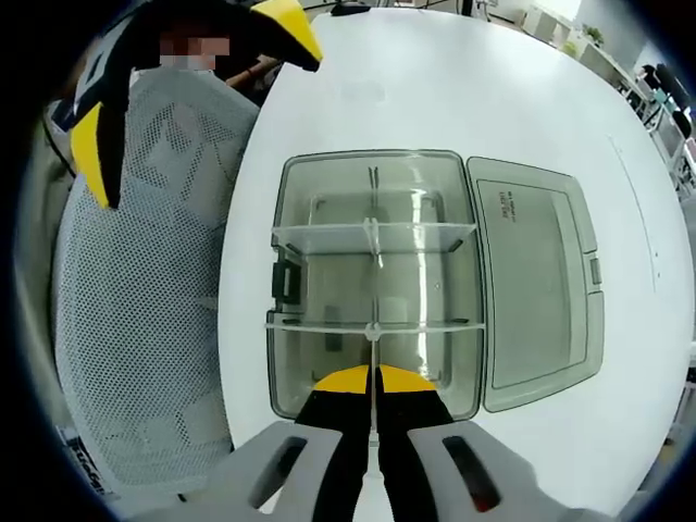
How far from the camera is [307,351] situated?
0.154 metres

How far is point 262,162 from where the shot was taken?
0.640 ft

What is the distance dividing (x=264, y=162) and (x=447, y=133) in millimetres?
181

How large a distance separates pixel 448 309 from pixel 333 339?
0.274ft

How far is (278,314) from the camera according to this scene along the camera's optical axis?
11.7 centimetres

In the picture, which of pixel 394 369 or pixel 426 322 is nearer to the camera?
pixel 394 369

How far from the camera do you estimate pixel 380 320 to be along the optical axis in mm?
155

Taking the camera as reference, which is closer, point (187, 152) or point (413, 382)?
point (413, 382)

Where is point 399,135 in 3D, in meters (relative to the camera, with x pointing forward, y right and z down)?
(0.188, 0.031, -0.120)

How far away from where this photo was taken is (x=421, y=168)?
14.3 centimetres

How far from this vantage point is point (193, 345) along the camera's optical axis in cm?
15.9

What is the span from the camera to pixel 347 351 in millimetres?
152

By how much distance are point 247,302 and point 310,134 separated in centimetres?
16.9

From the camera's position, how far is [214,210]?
0.662ft

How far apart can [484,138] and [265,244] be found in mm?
229

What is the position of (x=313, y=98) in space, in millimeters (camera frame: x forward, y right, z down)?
(211, -62, -194)

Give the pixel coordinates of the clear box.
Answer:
(376, 284)

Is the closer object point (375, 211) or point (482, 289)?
point (482, 289)
